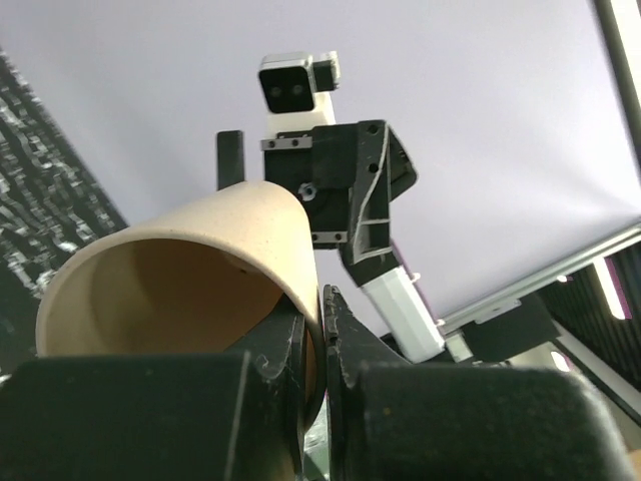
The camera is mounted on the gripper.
How much distance lies between pixel [35, 158] and pixel [284, 234], point to point?
[A] 25.7 inches
[B] 245.4 inches
[C] 54.6 inches
[D] 115.7 inches
-> A
Which one's nearer, pixel [548, 24] or pixel [358, 327]?
[A] pixel [358, 327]
[B] pixel [548, 24]
-> A
Please identify which of pixel [284, 234] and pixel [464, 259] is nearest the camera.
[A] pixel [464, 259]
[B] pixel [284, 234]
-> B
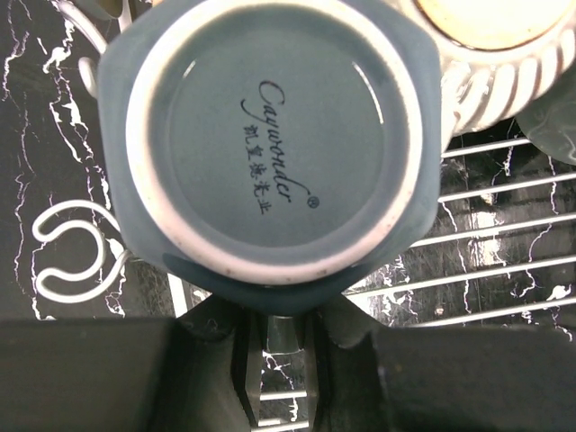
How much distance lies between pixel [393, 166] and pixel [261, 202], point to point? In inches, please.
-> 1.1 inches
Which one's nearer, pixel [450, 40] or pixel [393, 166]?
[A] pixel [450, 40]
[B] pixel [393, 166]
-> B
Please identify which of pixel [58, 62] and pixel [486, 87] is nearest the camera.
[A] pixel [486, 87]
[B] pixel [58, 62]
-> A
